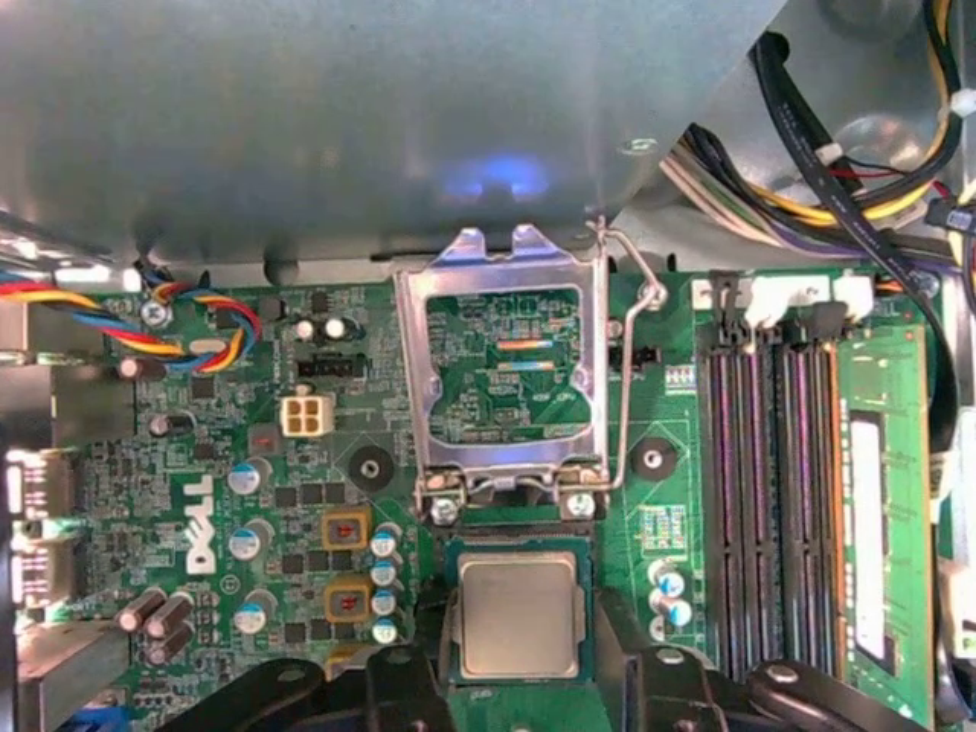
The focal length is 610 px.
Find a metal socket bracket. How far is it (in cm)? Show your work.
Location: (537, 266)
Opposite edges: (406, 363), (606, 347)
Size in pixels = sqrt((606 - 406)**2 + (363 - 347)**2) = 201 px
Physical size ~ 4.8 cm
Depth = focal length * physical size / size in pixels = 610 * 4.8 / 201 = 14.6 cm
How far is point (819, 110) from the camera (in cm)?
17.6
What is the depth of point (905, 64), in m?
0.176
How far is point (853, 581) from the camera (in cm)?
14.8
